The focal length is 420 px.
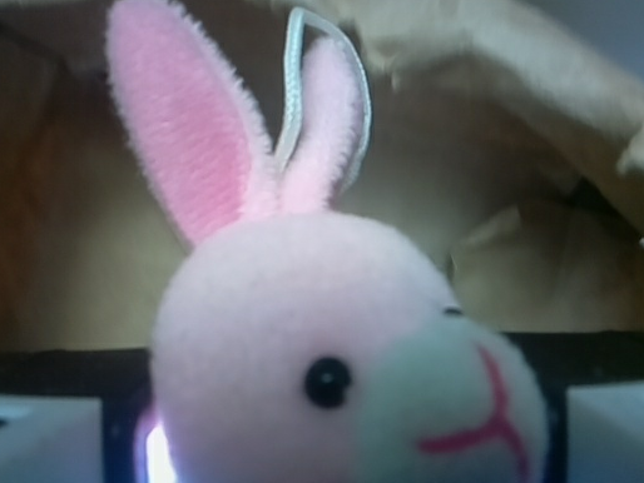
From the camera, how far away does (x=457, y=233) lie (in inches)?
7.36

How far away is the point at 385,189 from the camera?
0.616 feet

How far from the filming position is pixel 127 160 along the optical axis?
0.191m

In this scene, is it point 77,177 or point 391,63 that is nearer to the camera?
point 391,63

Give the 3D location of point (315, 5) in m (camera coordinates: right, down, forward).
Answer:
(-0.001, -0.047, 0.079)

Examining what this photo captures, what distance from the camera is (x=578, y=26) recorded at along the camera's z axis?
0.591 ft

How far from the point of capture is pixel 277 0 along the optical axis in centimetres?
7.8

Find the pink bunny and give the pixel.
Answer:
(335, 360)

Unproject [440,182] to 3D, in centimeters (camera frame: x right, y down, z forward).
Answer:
(5.4, -2.7, 18.7)

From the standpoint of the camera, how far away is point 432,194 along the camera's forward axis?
187 mm

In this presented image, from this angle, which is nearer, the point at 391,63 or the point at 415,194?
the point at 391,63

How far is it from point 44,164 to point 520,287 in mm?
223

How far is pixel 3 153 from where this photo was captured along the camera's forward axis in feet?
0.540

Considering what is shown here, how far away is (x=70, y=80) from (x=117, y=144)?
3.4cm

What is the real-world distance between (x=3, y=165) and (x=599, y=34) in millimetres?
275

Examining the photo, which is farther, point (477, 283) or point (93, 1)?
point (477, 283)

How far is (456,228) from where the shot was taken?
187 mm

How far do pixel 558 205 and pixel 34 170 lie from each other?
0.786 ft
